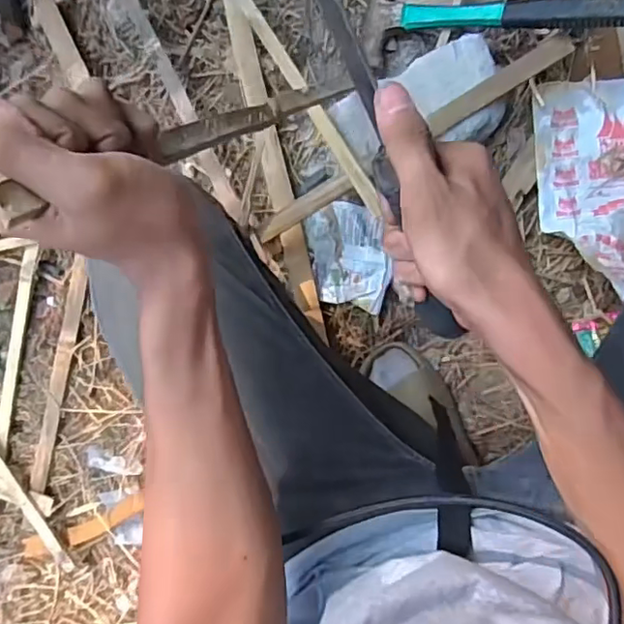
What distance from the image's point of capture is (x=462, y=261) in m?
0.277

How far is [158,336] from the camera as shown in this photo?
0.298 m

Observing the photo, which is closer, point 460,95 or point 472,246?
point 472,246

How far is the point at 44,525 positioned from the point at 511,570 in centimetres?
62.6

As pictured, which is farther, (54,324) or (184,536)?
(54,324)

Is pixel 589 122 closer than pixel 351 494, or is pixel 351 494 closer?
pixel 351 494

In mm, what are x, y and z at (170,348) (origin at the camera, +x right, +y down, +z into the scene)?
(-71, 18, 300)

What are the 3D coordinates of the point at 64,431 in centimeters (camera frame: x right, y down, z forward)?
(-32.0, 15.3, 78.4)

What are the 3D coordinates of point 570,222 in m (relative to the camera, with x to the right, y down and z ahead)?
(0.287, -0.099, 0.627)

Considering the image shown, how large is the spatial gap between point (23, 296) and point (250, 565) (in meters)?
0.566

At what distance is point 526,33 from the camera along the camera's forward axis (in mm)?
629

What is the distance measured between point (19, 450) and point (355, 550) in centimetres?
55.0

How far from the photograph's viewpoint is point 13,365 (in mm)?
777

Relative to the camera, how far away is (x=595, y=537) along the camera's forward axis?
11.73 inches

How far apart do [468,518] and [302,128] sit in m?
0.476

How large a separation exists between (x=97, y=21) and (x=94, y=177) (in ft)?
1.966

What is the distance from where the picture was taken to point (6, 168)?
229 mm

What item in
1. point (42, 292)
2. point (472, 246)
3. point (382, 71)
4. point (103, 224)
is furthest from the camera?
point (42, 292)

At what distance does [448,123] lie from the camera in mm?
582

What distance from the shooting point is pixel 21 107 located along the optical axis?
0.768ft

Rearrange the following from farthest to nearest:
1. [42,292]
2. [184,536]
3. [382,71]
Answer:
[42,292] → [382,71] → [184,536]

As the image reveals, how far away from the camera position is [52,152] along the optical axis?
0.754 ft

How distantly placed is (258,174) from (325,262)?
13.3 centimetres
